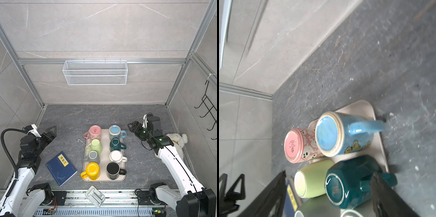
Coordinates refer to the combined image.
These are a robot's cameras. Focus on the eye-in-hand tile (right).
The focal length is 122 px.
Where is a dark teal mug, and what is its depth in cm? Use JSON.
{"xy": [350, 183], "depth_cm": 20.3}
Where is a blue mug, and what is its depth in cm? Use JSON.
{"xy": [341, 135], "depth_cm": 22.1}
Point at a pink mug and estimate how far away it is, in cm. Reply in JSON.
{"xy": [298, 146], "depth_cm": 30.9}
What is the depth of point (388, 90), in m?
0.281
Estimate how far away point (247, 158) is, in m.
0.704
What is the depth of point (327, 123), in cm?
24.6
